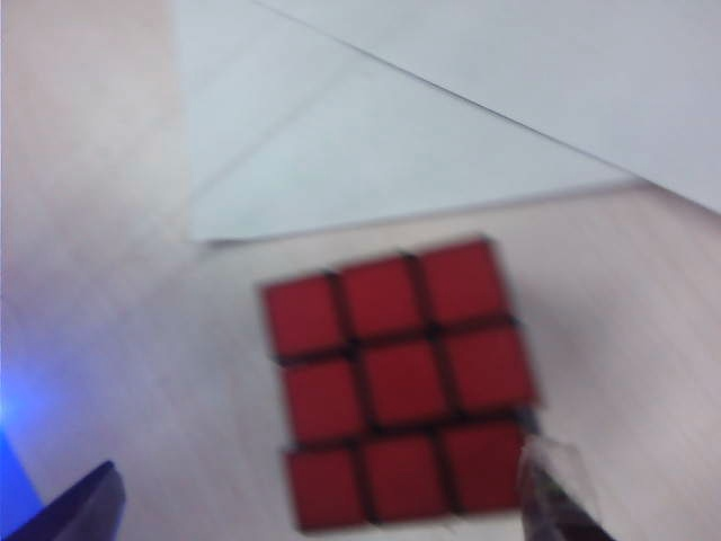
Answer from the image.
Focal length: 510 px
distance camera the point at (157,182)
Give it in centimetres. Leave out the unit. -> 19.6
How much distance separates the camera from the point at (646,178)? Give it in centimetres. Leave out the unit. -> 16.3
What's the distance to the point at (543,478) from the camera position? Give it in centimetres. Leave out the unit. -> 9.4
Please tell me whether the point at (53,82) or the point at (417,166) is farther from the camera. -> point at (53,82)
